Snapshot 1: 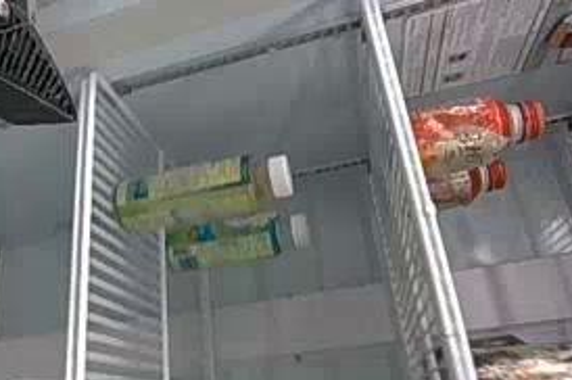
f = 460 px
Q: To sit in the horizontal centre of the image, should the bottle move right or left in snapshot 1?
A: right
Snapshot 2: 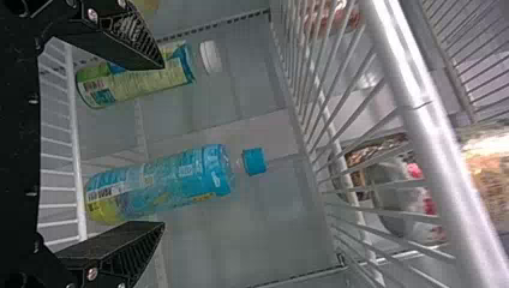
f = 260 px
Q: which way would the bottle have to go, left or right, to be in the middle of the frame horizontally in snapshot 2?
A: right
